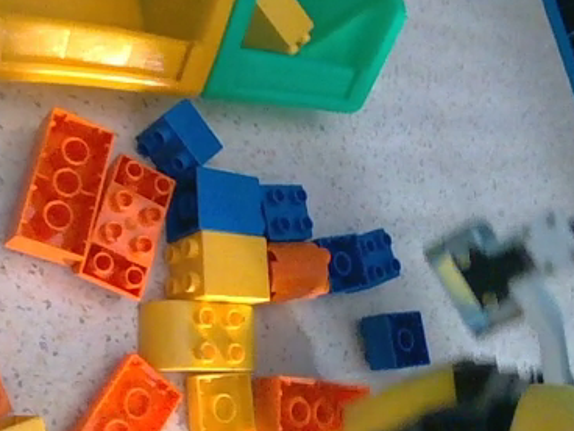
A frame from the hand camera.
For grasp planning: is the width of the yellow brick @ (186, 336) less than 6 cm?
Yes.
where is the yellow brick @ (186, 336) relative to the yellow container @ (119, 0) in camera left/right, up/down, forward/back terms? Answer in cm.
Right 3.9 cm / down 17.2 cm / back 5.6 cm.
